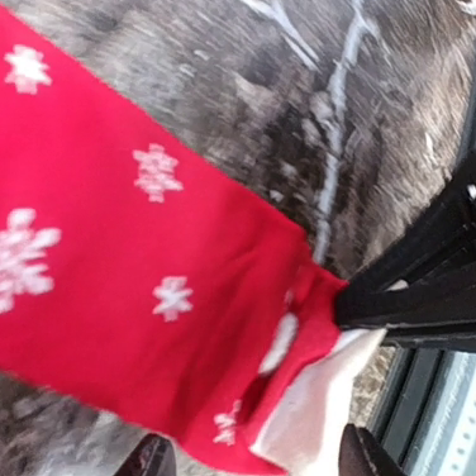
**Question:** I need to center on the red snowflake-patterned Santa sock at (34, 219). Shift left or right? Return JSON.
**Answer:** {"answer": "left"}

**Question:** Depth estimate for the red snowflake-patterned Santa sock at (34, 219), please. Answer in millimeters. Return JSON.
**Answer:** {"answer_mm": 96}

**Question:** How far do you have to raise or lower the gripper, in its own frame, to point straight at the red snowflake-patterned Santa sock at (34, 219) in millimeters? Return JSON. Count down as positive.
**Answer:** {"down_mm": -45}

